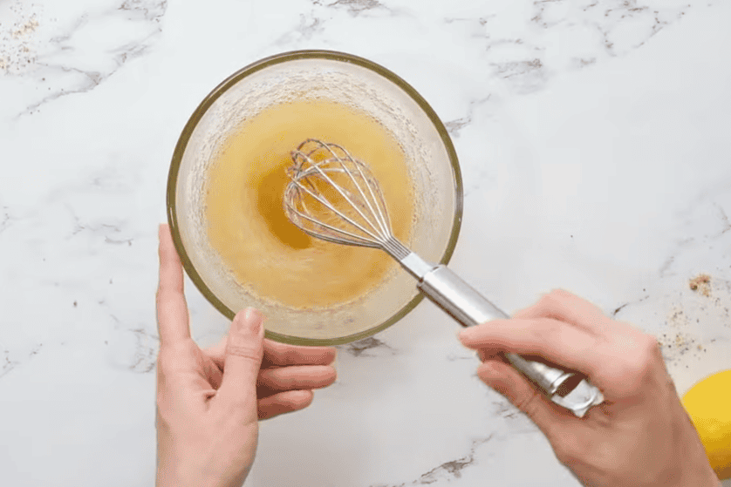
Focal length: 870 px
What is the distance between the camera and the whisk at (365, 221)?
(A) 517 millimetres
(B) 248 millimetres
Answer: (A) 517 millimetres
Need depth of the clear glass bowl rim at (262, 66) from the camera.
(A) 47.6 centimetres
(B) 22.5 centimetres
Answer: (A) 47.6 centimetres
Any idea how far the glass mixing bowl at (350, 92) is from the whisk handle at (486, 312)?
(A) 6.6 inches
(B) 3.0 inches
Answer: (A) 6.6 inches
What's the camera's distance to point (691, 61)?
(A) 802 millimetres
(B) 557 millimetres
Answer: (B) 557 millimetres
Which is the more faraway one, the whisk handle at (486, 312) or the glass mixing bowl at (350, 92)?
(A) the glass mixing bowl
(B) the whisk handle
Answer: (A) the glass mixing bowl
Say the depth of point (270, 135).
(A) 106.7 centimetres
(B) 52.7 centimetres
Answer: (B) 52.7 centimetres
